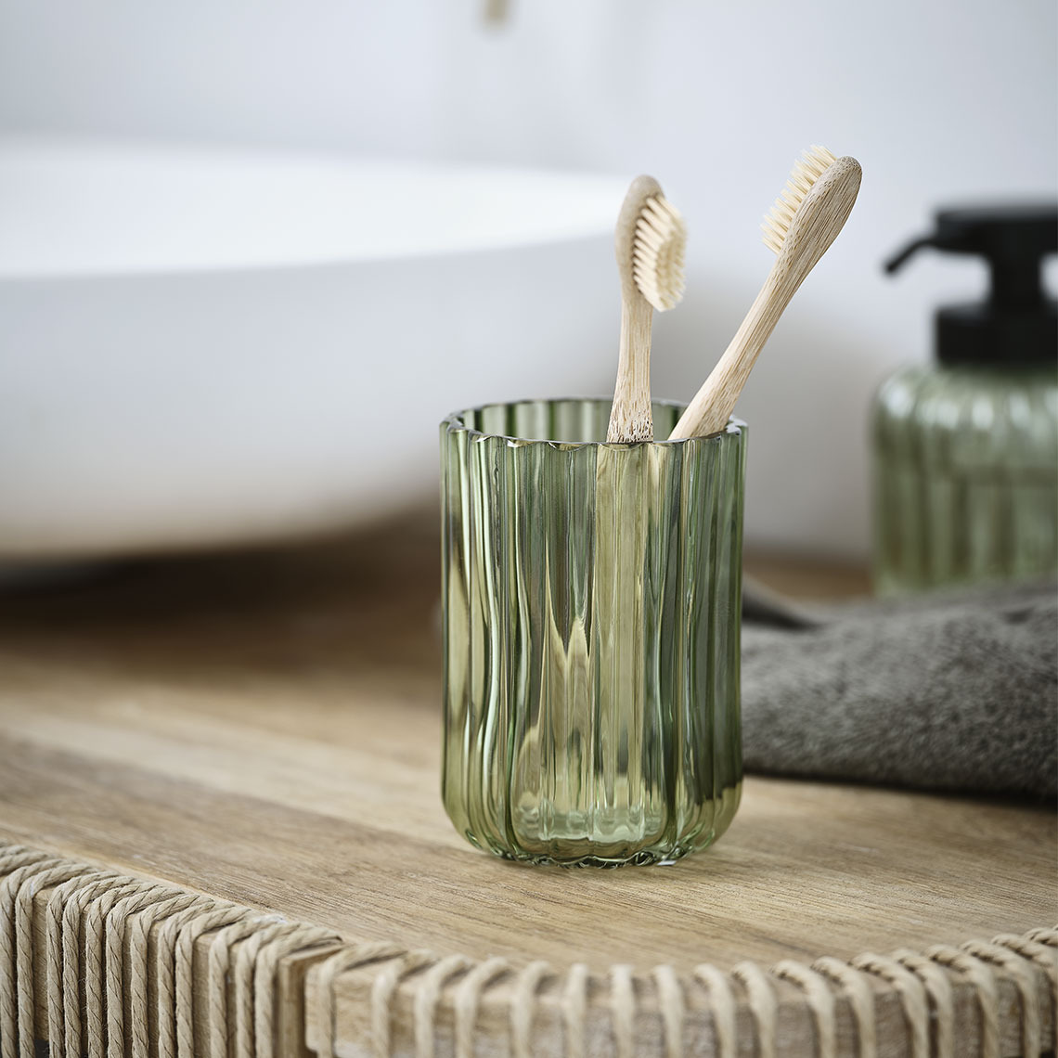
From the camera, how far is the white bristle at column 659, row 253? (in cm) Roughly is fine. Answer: 48cm
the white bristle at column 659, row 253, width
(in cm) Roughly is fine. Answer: 1cm
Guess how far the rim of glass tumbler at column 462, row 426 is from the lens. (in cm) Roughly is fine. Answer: 53cm
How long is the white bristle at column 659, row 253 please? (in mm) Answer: 26mm
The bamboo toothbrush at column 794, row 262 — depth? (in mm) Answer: 493mm
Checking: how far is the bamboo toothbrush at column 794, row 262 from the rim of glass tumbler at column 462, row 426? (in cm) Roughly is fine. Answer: 9cm
